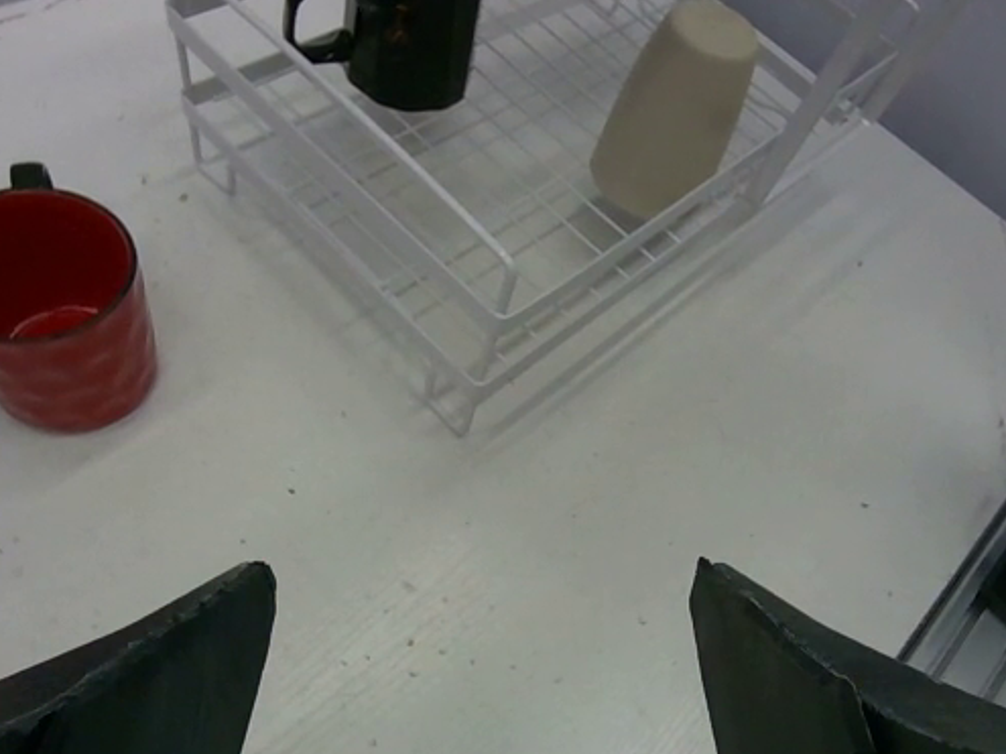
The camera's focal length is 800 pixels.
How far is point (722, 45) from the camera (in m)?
0.42
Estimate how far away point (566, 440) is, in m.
0.47
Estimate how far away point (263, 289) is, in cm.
46.6
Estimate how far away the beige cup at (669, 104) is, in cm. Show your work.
True span ≈ 6.8 cm
Endpoints: (624, 83), (730, 134)
Span in the image = sqrt((730 - 624)^2 + (134 - 83)^2) = 118 px
Depth = focal length * true span / span in the image = 800 * 6.8 / 118 = 46.1 cm
